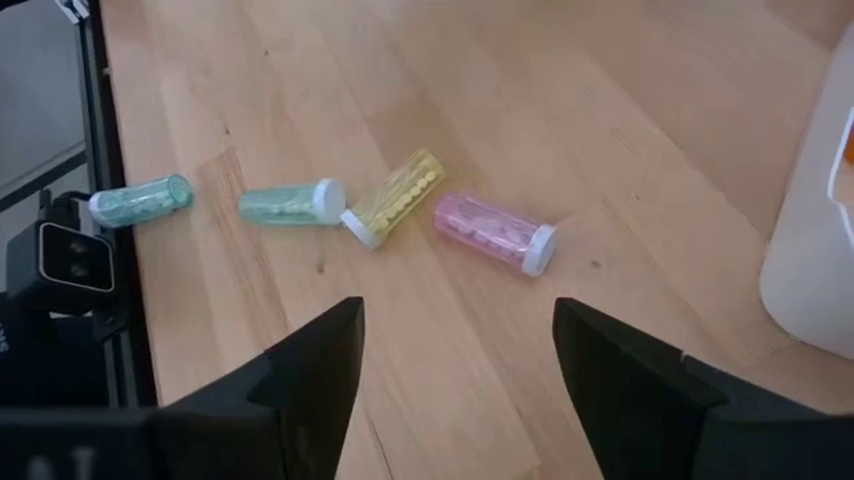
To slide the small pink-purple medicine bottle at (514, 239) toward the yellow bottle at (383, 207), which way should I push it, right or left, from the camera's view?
left
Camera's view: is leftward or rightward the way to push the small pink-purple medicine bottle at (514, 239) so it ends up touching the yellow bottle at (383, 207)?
leftward
